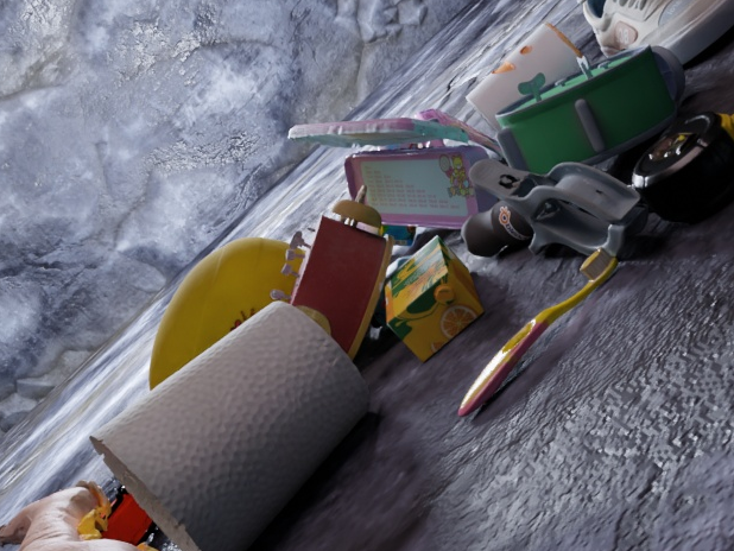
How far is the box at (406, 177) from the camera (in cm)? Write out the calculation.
Opposite edges: (288, 137), (497, 147)
Actual span ≈ 19.2 cm
Apparent span = sqrt((497 - 288)^2 + (147 - 137)^2) = 209 px
Focal length ≈ 1090 px
Depth = focal length * actual span / apparent span = 1090 * 19.2 / 209 = 100.1 cm
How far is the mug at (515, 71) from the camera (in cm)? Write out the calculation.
Opposite edges: (481, 116), (569, 40)
Actual span ≈ 11.3 cm
Apparent span = sqrt((569 - 481)^2 + (116 - 40)^2) = 116 px
Depth = focal length * actual span / apparent span = 1090 * 11.3 / 116 = 106.2 cm
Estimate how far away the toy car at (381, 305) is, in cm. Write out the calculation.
Opposite edges: (406, 255), (379, 333)
Actual span ≈ 7.3 cm
Apparent span = sqrt((406 - 379)^2 + (333 - 255)^2) = 83 px
Depth = focal length * actual span / apparent span = 1090 * 7.3 / 83 = 95.9 cm
